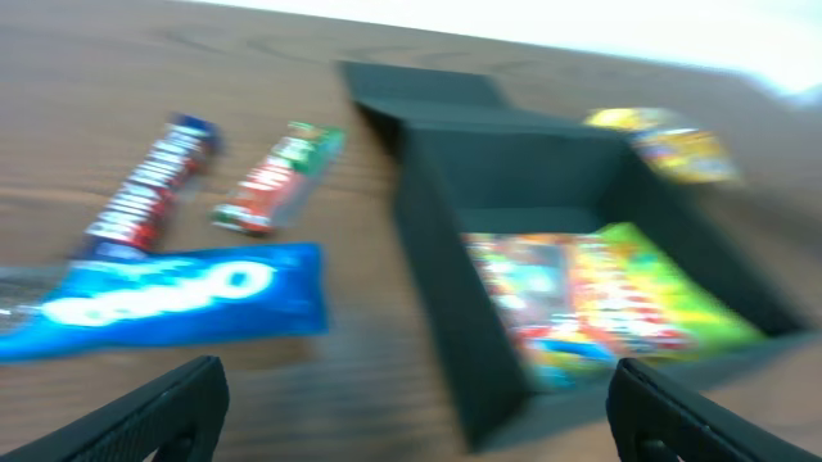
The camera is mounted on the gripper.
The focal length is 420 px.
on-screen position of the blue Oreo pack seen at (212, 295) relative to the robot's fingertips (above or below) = Above
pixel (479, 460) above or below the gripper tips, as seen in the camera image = Below
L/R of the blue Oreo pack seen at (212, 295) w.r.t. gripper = Left
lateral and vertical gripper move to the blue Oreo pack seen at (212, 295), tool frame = Left 9.9 cm and down 4.6 cm
